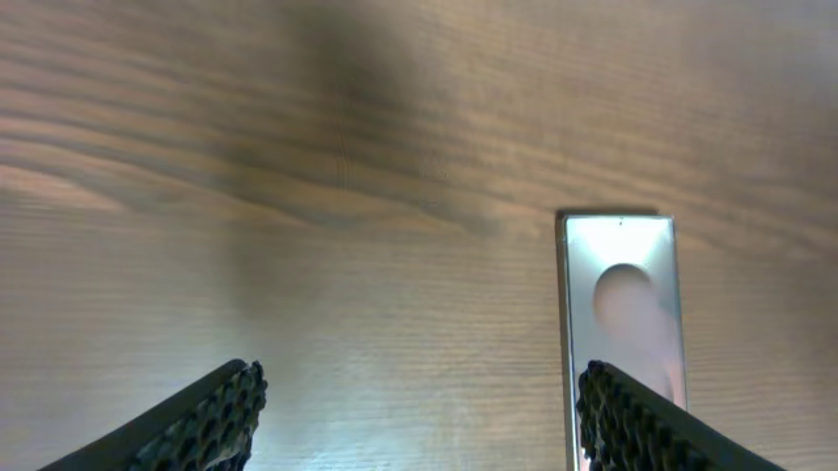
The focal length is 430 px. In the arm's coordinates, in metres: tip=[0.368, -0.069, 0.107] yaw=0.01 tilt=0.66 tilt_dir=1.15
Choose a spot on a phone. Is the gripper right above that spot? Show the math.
Phone: pixel (618, 266)
Going straight down, the gripper lands at: (345, 337)
Gap right in the picture ≈ 0.154 m
Gap up in the picture ≈ 0.038 m
Picture right, in the arm's axes = (cos(yaw), sin(yaw)) = (cos(0.01), sin(0.01)) = (1.000, 0.010)
Picture up, in the arm's axes = (-sin(yaw), cos(yaw)) = (-0.010, 1.000)
Move = gap right × picture right + gap up × picture up = 0.154 × (1.000, 0.010) + 0.038 × (-0.010, 1.000) = (0.154, 0.040) m
Goal = tip + move = (0.368, -0.069) + (0.154, 0.040) = (0.522, -0.029) m
Length of the move = √(0.154² + 0.040²) = 0.159 m
Lined up (within 0.02 m)? 0.159 ≥ 0.02, so no
